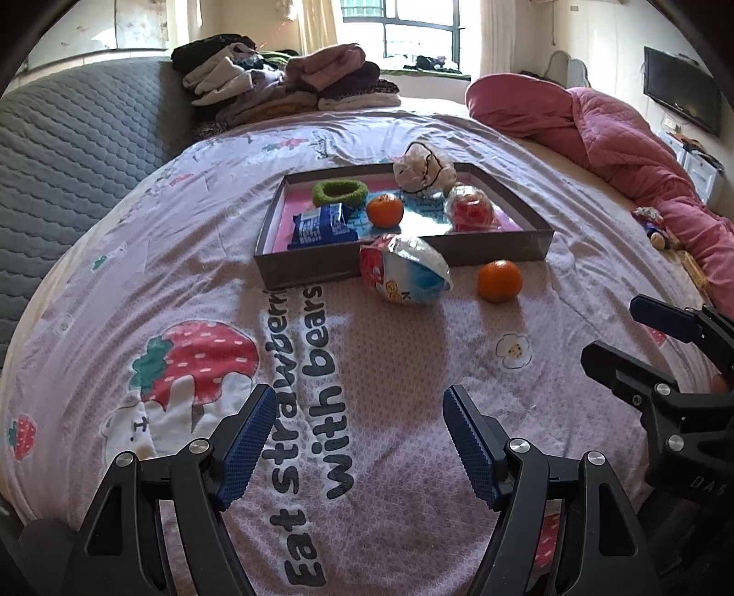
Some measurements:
Find the distance between the shallow brown tray at (329,261) and the camera. About 23.9 cm
Estimate depth: the spot at pixel (339,411). About 16.8 cm
How far does the camera sit from the bed at (399,367)? About 18.7 cm
At what distance from the camera does the orange at (498,280) appear? About 20.5 cm
How far into the scene is the spot at pixel (378,389), counting from the camera? About 17.7 cm
Roughly how far is the bed at (399,367) from the spot at pixel (378,389) in the actual scene? About 2.1 cm
